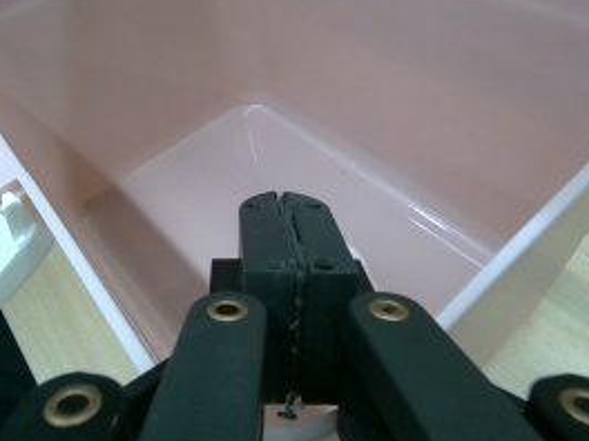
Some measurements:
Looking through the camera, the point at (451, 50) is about 18.9 cm away.
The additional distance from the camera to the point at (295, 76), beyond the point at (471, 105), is 8.1 cm.
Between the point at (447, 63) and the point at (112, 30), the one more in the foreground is the point at (447, 63).
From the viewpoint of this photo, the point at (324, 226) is 9.6 cm away.
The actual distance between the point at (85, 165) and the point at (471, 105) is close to 19.8 cm.
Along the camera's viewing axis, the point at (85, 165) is 26.1 cm out.
